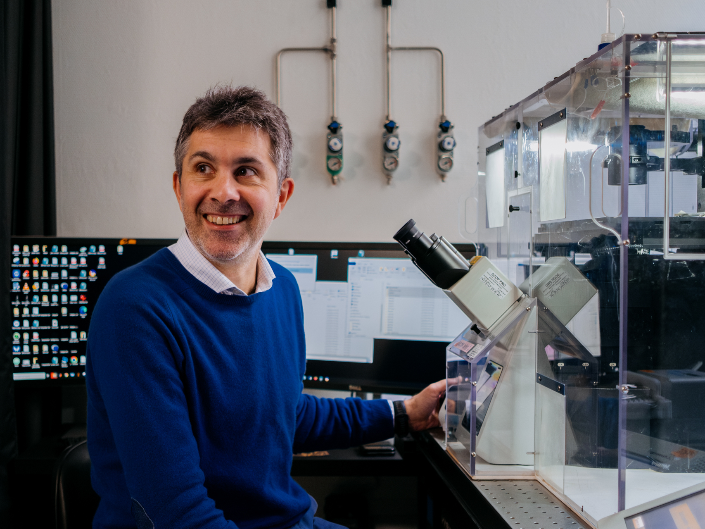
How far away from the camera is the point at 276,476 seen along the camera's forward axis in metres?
1.08

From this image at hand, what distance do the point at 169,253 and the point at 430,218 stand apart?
1060 millimetres

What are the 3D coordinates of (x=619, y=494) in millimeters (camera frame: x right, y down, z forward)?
(418, 359, 783)

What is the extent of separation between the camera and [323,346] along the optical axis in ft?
5.10

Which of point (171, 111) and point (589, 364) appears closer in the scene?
point (589, 364)

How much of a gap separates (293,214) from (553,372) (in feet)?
3.79

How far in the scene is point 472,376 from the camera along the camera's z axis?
101 cm

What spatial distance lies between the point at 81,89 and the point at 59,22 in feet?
0.82

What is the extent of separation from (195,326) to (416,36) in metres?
1.38

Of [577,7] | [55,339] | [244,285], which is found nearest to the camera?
[244,285]

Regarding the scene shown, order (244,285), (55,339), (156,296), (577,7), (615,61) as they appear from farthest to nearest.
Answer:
(577,7) → (55,339) → (244,285) → (156,296) → (615,61)

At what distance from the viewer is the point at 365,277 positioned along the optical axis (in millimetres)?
1542

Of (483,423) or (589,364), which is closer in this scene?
(589,364)

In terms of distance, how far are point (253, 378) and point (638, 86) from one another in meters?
0.85

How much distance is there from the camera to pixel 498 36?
1825 mm

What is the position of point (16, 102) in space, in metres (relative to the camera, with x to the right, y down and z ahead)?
(-1.05, -0.51, 1.56)

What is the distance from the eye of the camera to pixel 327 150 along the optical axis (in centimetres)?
182

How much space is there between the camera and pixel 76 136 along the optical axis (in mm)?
1861

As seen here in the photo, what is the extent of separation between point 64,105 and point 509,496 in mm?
1936

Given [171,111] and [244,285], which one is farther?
[171,111]

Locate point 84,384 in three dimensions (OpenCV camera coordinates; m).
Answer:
(-0.85, 0.38, 1.59)

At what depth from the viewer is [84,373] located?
5.13 feet

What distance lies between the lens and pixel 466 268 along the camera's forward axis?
39.8 inches
